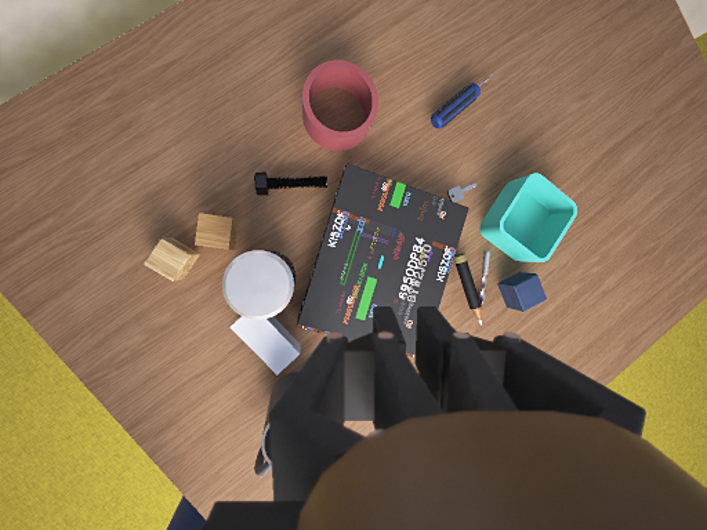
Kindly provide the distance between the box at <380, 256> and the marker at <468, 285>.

14.0cm

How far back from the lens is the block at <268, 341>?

37.6cm

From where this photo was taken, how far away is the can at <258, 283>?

29.5cm

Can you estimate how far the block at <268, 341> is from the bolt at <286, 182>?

19.7cm

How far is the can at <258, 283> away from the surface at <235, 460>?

27.9cm

